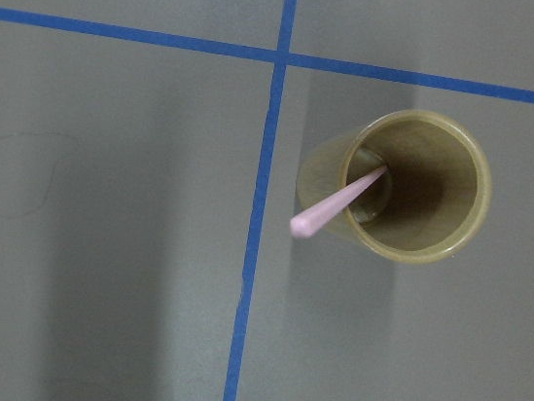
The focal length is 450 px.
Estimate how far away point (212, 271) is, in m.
0.363
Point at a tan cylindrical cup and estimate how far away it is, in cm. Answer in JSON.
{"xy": [422, 211], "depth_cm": 29.3}
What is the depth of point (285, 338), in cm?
36.2
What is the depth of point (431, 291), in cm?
36.6
